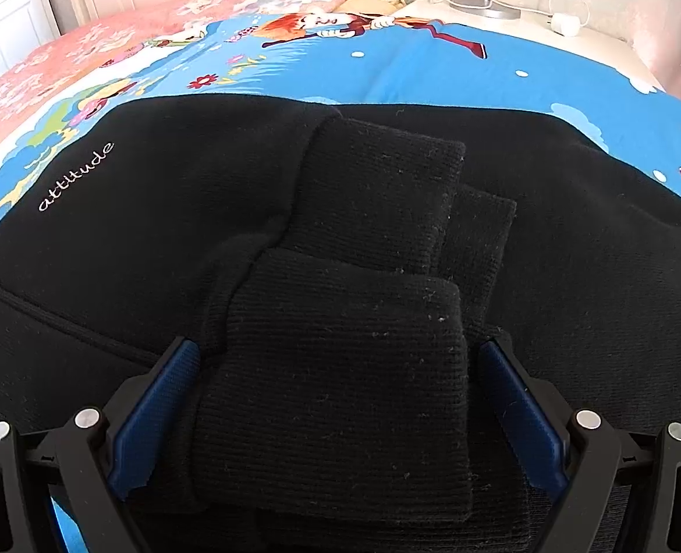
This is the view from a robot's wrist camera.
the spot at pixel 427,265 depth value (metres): 0.11
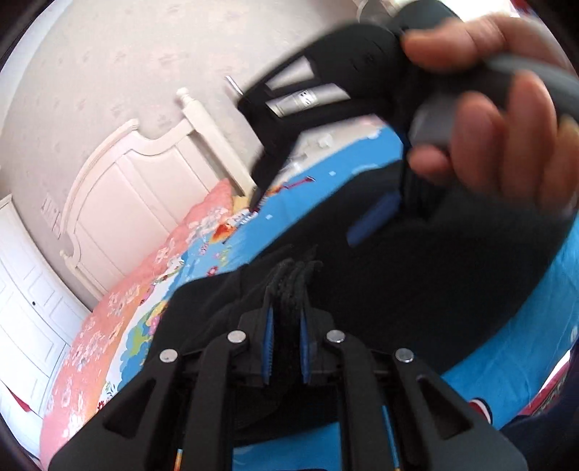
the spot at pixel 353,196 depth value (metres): 0.27
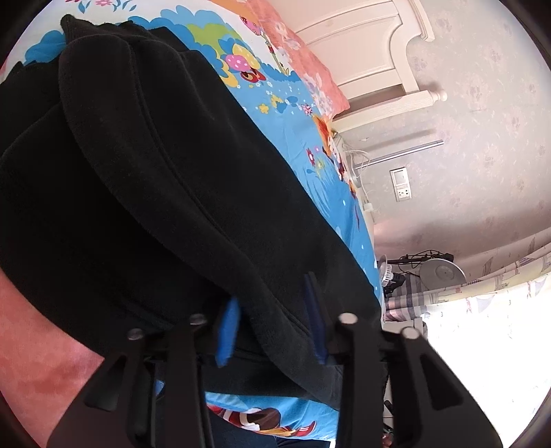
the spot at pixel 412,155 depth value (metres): 0.80
